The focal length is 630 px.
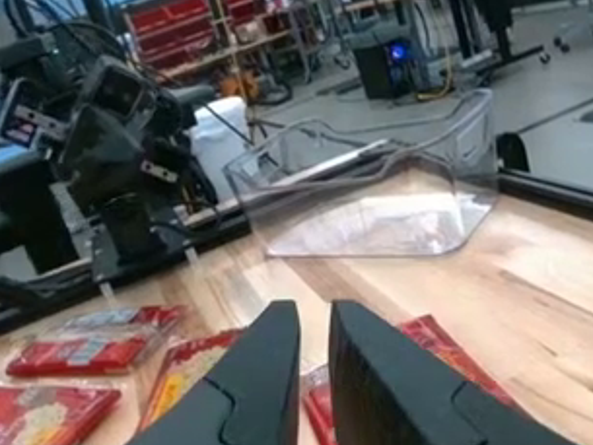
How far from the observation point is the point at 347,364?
0.09m

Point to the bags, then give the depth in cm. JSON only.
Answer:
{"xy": [82, 341], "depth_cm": 58.8}

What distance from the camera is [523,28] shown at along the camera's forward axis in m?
5.29

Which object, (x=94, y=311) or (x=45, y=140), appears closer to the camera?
(x=45, y=140)

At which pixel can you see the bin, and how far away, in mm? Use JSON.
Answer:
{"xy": [374, 201], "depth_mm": 611}

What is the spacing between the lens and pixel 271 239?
0.69 metres

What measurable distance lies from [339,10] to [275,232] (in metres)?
4.78

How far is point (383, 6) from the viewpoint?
15.931 feet

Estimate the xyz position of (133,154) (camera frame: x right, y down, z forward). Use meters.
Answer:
(-0.140, -0.058, 0.534)

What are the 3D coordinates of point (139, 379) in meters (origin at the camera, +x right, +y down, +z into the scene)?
(-0.129, 0.129, 0.511)

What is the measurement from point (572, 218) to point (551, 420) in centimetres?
25.3

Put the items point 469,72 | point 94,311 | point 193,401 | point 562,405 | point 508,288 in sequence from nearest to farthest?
point 193,401
point 562,405
point 508,288
point 94,311
point 469,72

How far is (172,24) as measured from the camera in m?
4.67

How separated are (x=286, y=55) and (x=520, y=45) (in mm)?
1799

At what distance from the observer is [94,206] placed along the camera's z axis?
28.52 inches

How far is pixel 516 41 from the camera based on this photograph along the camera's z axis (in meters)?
5.08

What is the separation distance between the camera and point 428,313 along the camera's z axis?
47.6 centimetres

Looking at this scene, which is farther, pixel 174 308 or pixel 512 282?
pixel 174 308

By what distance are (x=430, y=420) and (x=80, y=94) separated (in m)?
0.58
